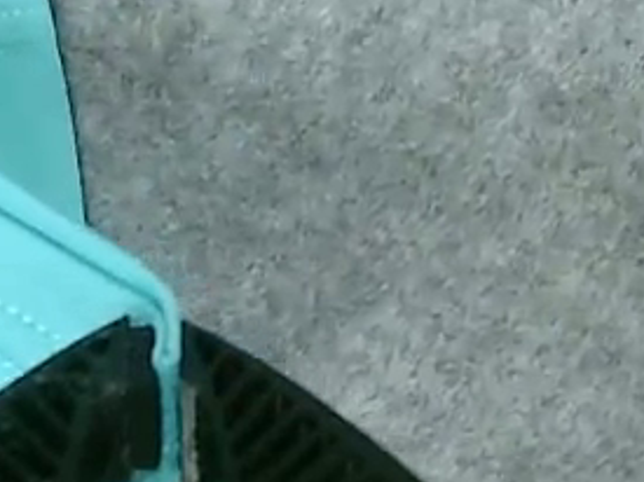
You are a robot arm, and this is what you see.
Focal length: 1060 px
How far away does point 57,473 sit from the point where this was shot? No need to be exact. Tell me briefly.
Point 57,473 appears at a camera distance of 0.11 meters.
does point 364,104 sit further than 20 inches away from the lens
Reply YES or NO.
NO.
